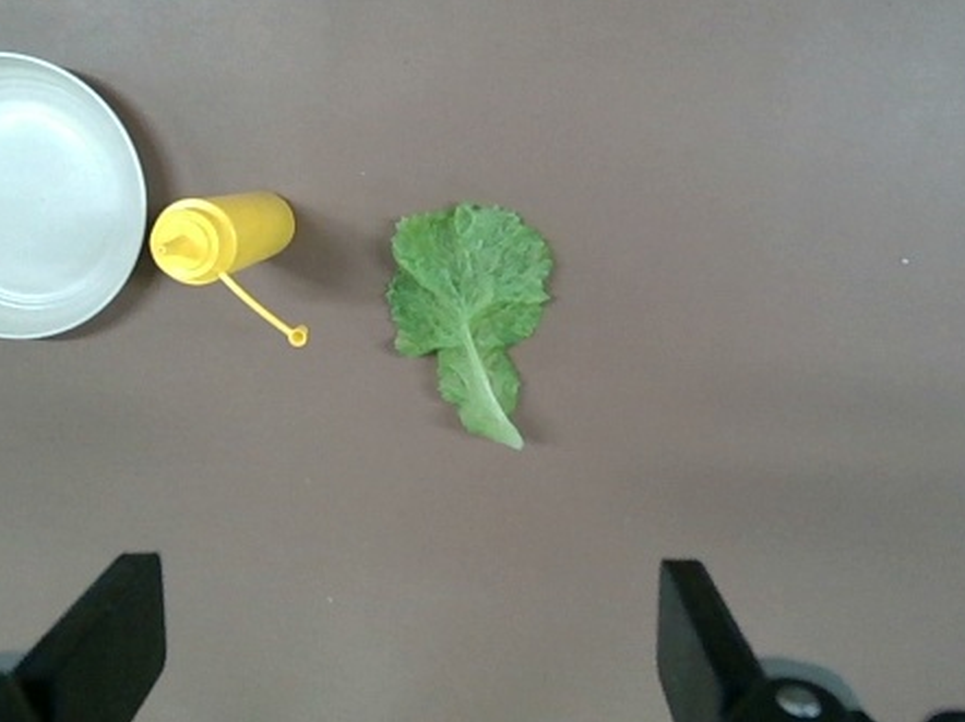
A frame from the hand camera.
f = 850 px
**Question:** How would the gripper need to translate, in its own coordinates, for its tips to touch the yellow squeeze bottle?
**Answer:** Head 5.1 inches to the left, 1.7 inches up and 12.3 inches forward.

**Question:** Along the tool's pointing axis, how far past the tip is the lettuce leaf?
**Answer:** That'd be 16.7 inches.

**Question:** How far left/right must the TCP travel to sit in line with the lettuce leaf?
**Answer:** About 0.3 inches to the right, I think.

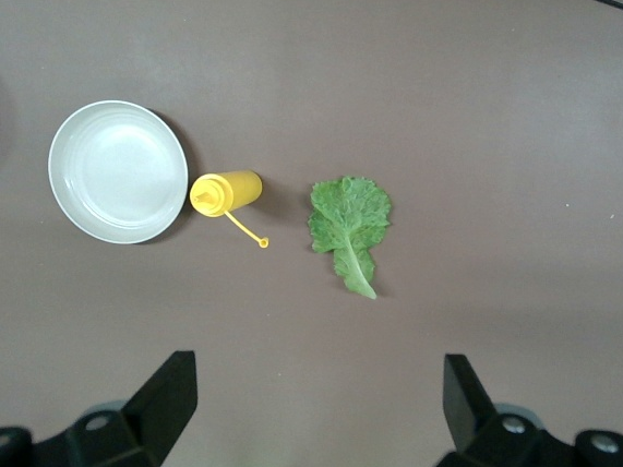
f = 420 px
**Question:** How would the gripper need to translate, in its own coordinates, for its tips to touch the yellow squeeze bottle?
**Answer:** Head 5.3 inches to the left, 1.6 inches up and 12.1 inches forward.

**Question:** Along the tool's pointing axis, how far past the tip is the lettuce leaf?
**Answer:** That'd be 16.7 inches.

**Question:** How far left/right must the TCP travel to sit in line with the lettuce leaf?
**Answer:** About 0.3 inches to the right, I think.

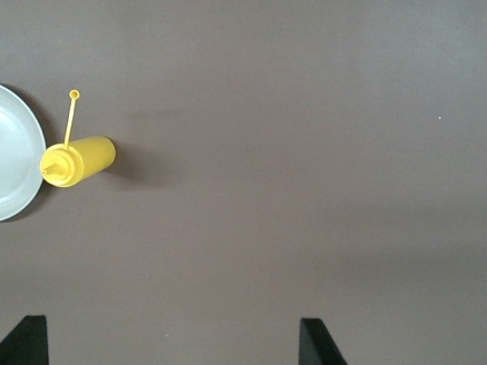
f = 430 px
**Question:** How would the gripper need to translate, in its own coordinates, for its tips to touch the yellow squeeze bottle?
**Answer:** Head 5.2 inches to the left, 1.3 inches up and 11.9 inches forward.

